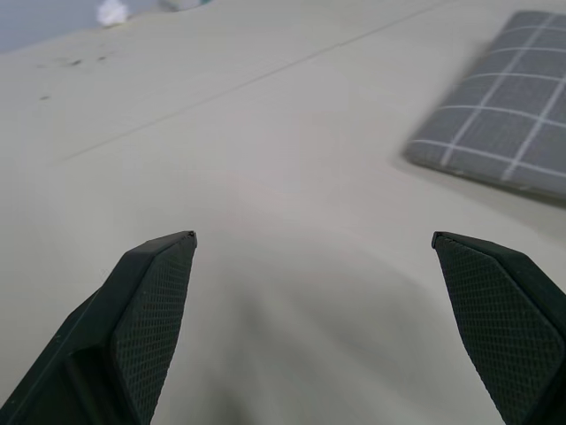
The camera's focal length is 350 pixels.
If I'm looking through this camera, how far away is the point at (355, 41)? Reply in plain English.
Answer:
Along the camera's viewing axis, the point at (355, 41) is 355 millimetres out.
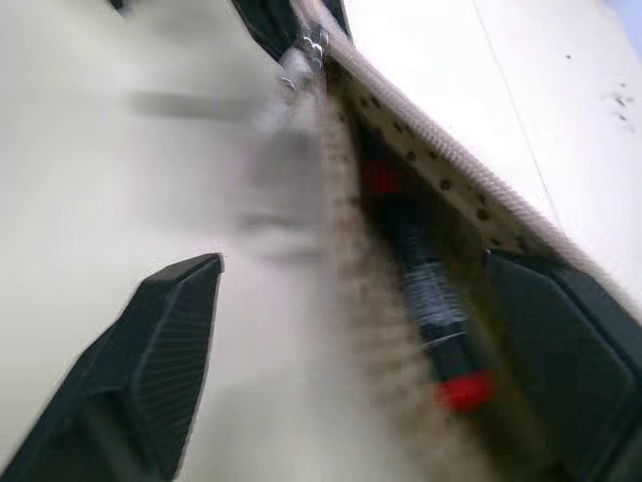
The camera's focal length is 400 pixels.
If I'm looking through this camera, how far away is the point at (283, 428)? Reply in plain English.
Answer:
Along the camera's viewing axis, the point at (283, 428) is 133 millimetres out.
